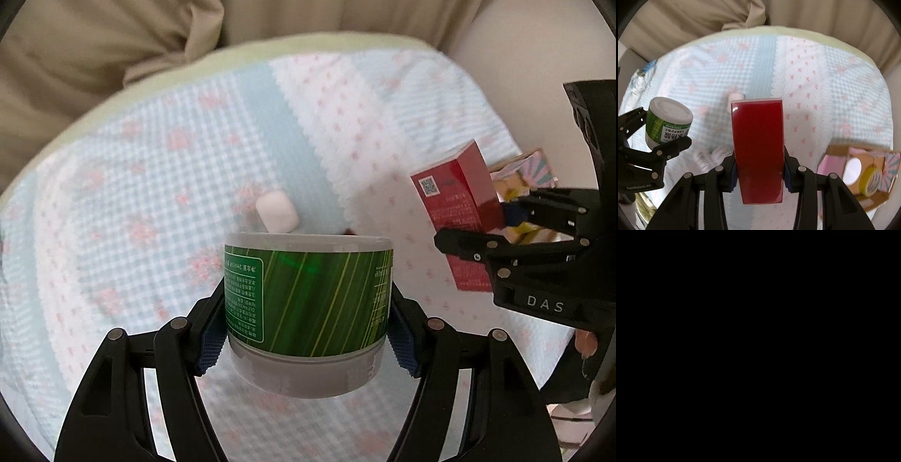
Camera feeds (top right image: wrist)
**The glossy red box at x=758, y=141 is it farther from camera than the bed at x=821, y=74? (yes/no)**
no

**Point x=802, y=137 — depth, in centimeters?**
25.1 cm

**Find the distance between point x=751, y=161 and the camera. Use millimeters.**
83 mm

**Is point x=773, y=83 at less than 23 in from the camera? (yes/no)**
yes

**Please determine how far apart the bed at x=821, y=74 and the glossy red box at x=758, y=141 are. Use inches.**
12.3 in

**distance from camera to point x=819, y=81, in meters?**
0.270 m

